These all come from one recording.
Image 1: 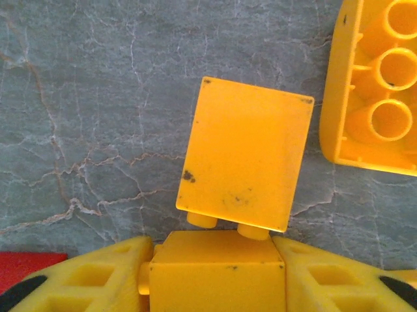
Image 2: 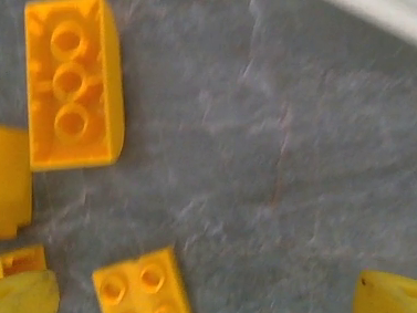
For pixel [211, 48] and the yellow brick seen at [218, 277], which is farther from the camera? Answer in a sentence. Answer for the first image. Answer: Measured from the camera, the farther of pixel [211, 48] and the yellow brick seen at [218, 277] is pixel [211, 48].
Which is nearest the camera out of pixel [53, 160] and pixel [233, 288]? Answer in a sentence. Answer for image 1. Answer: Of pixel [53, 160] and pixel [233, 288], the shallower in depth is pixel [233, 288].
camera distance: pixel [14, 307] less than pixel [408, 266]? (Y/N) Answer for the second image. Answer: Y
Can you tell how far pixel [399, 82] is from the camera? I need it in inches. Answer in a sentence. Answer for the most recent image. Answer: Seen from the camera, pixel [399, 82] lies at a depth of 6.7 inches.
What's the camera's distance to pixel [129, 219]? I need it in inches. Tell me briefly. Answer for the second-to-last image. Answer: Pixel [129, 219] sits 4.1 inches from the camera.
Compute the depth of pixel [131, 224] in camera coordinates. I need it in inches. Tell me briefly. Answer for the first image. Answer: Measured from the camera, pixel [131, 224] is 4.1 inches away.
